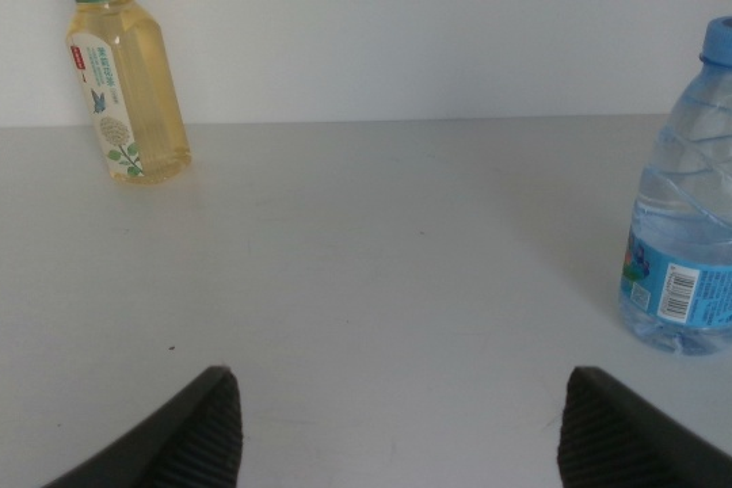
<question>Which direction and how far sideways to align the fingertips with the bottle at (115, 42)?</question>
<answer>20.1 centimetres left</answer>
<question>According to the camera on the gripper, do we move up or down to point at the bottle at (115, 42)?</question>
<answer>Up</answer>
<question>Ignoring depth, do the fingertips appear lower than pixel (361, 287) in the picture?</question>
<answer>Yes</answer>
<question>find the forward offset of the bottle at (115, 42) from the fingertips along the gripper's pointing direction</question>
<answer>39.0 centimetres</answer>
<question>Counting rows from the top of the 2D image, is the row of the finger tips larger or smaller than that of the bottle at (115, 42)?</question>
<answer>Larger</answer>
